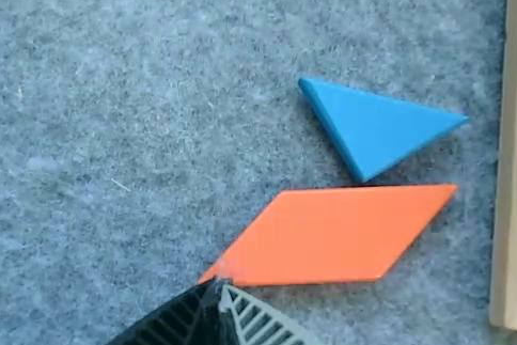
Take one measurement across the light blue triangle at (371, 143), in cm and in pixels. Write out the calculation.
Actual size ≈ 2.4 cm
Edges: (362, 181), (383, 95)
Size in the image = √((383 − 362)² + (181 − 95)²) = 89 px
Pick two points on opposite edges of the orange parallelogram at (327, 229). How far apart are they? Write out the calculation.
Actual size ≈ 2.5 cm
Edges: (326, 188), (329, 282)
Size in the image = √((329 − 326)² + (282 − 188)²) = 94 px
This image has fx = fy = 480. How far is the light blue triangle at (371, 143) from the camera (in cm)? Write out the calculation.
Distance from the camera = focal length × actual size / size in the image = 480 × 2.4 / 89 = 12.9 cm
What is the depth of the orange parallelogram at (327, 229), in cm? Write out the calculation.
Distance from the camera = focal length × actual size / size in the image = 480 × 2.5 / 94 = 12.8 cm
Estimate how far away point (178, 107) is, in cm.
14.0
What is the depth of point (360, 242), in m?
0.127
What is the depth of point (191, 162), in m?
0.138
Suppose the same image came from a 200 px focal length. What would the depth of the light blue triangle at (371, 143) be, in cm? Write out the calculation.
Distance from the camera = focal length × actual size / size in the image = 200 × 2.4 / 89 = 5.4 cm
